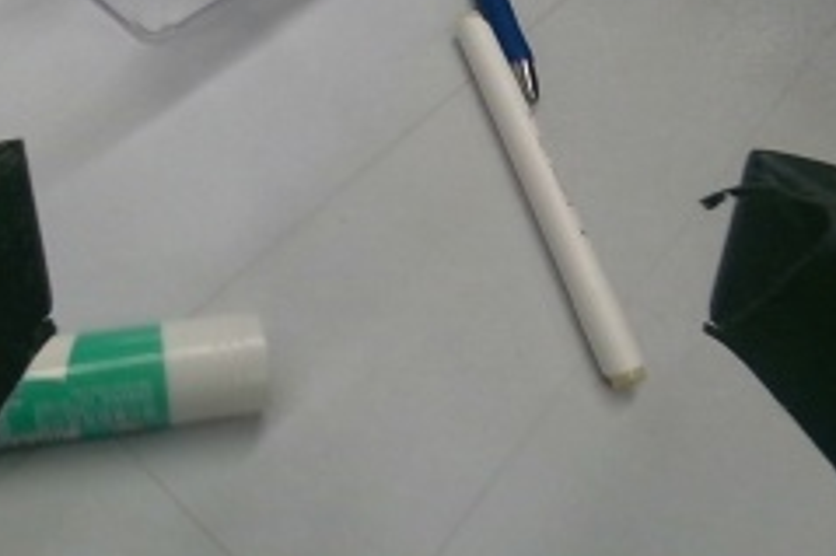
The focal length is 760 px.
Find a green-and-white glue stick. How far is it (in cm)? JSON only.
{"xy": [120, 382], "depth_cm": 17.7}
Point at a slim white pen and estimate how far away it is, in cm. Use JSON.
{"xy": [599, 312], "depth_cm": 22.8}
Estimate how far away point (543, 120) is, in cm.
27.2
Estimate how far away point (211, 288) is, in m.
0.22
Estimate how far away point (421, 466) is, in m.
0.20
